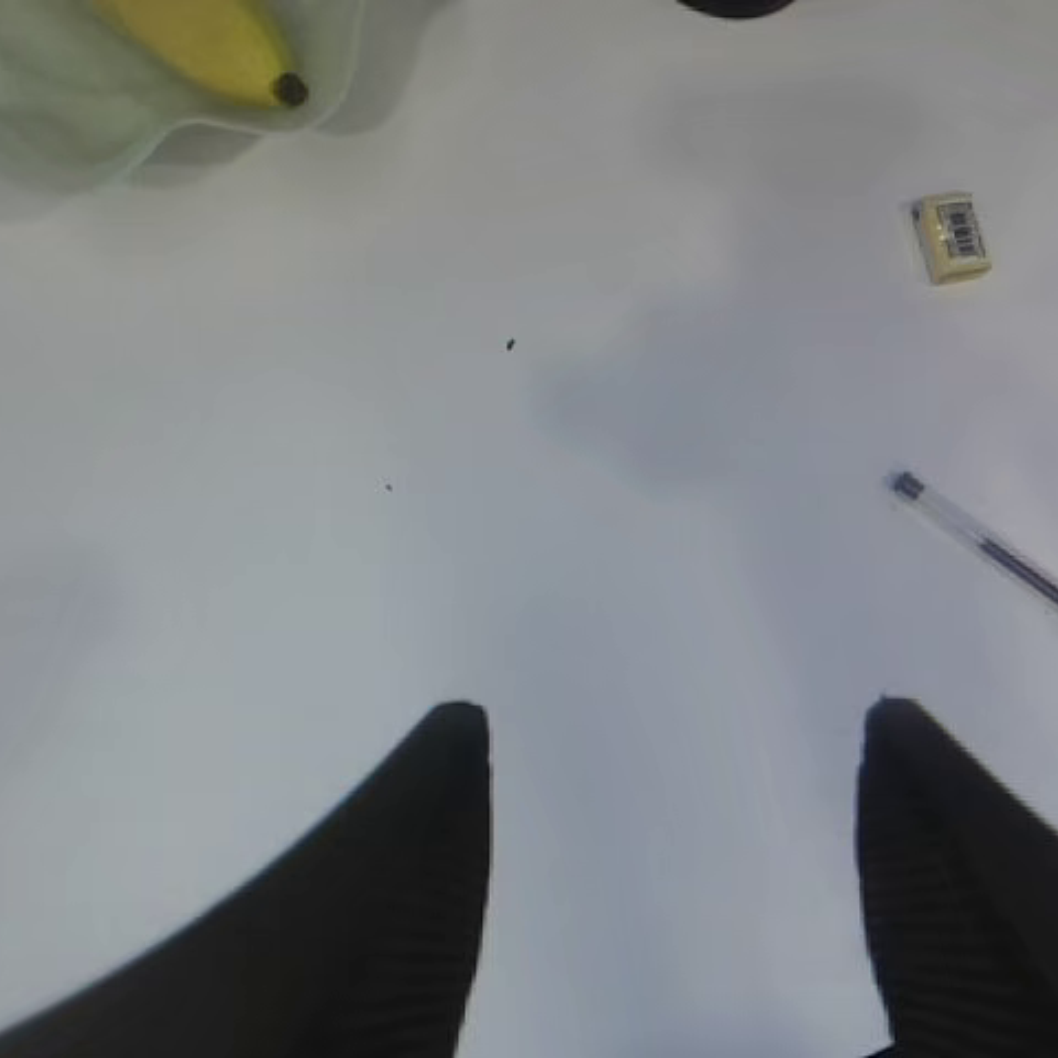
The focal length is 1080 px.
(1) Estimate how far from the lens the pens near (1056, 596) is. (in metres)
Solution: About 0.404 metres
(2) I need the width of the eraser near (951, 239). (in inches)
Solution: About 0.9 inches
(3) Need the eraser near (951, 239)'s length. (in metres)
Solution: About 0.035 metres
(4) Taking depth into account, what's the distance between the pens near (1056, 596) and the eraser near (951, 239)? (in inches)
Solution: About 5.6 inches
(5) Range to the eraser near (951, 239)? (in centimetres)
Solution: About 41.8 centimetres
